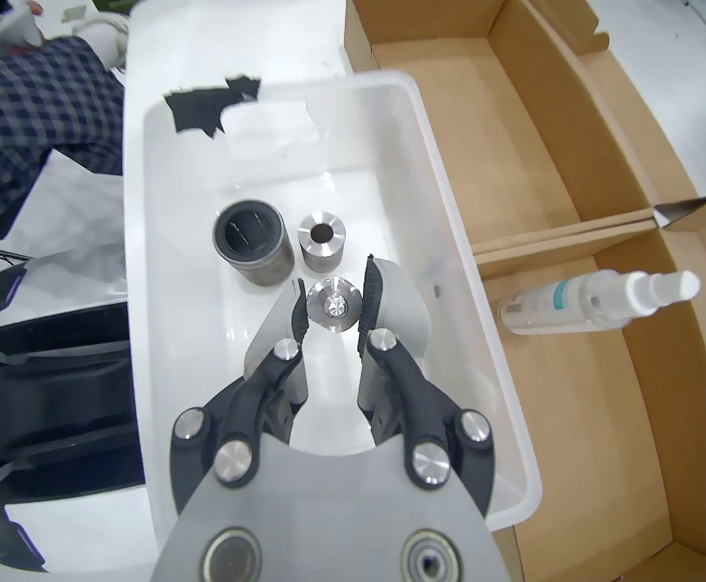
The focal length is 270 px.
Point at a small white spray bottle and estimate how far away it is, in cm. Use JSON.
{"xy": [596, 302], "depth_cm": 15.5}
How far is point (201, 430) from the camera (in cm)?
6.7
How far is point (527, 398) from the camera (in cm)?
23.3
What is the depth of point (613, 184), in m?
0.241
